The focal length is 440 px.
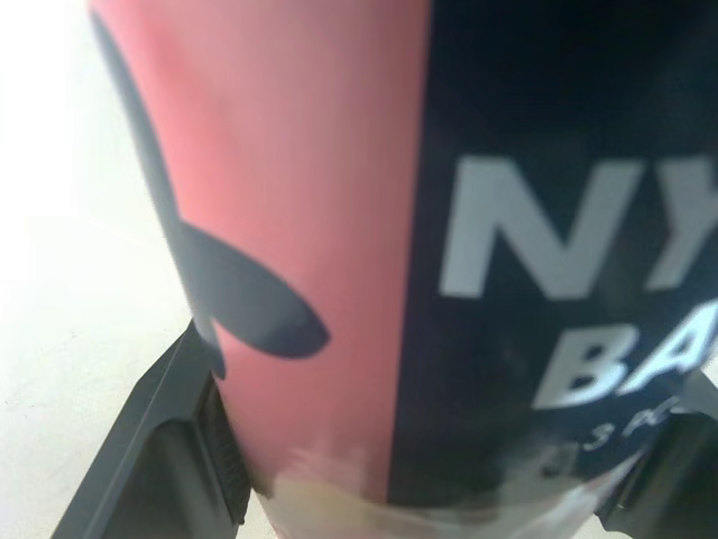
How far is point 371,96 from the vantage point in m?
0.04

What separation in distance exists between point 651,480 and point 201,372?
0.07m

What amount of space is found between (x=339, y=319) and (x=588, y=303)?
0.03 m

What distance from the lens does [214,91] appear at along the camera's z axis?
0.04 meters

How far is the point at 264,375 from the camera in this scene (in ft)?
0.21

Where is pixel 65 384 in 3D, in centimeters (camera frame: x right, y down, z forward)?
(-8.1, 3.2, 11.9)

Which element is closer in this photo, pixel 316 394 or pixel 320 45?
pixel 320 45

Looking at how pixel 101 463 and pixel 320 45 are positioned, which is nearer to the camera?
pixel 320 45

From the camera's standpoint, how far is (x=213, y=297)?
5.9cm

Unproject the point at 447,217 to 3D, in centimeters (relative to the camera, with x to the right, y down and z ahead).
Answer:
(0.8, -0.5, 4.3)

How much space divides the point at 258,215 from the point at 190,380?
0.03 m

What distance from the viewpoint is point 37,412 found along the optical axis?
0.12 meters

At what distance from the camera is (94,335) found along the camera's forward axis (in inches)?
4.86

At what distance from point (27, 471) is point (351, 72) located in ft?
0.43

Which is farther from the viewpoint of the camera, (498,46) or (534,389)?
(534,389)

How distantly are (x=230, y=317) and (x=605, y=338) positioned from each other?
0.05m

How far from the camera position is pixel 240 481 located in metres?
0.07

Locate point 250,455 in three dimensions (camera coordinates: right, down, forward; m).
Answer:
(-0.016, 0.028, 0.066)

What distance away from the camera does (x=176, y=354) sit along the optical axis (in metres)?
0.07

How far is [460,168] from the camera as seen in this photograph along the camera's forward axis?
0.04 metres
